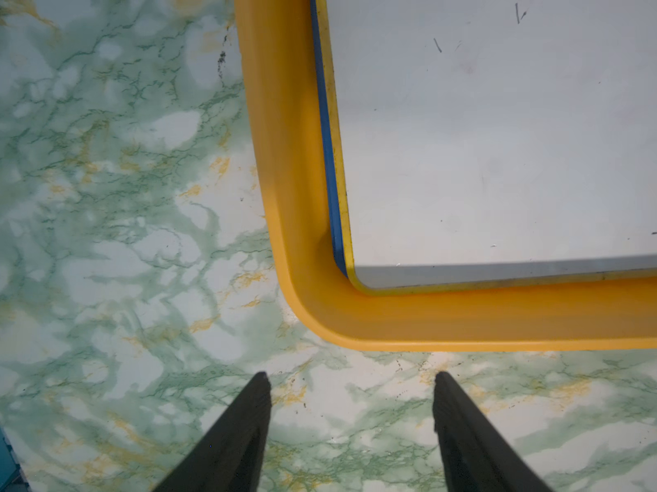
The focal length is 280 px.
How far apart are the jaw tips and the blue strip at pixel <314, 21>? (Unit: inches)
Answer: 7.4 inches.
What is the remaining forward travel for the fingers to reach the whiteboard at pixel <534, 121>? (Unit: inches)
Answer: 4.6 inches.
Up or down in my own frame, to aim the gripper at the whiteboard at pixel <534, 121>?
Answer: Up.
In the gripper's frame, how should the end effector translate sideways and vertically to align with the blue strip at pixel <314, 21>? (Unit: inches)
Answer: 0.8 inches to the left, 4.7 inches up.
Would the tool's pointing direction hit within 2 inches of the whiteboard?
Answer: No.
